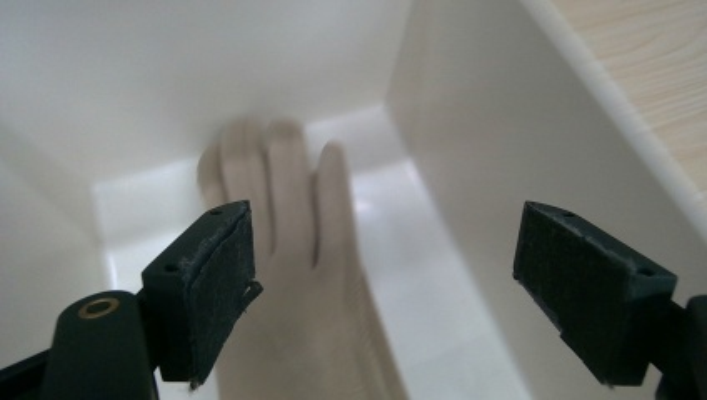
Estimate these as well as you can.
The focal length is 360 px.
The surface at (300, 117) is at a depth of 25.9 cm.
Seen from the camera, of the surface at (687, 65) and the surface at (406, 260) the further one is the surface at (687, 65).
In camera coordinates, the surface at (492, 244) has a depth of 21.5 cm.
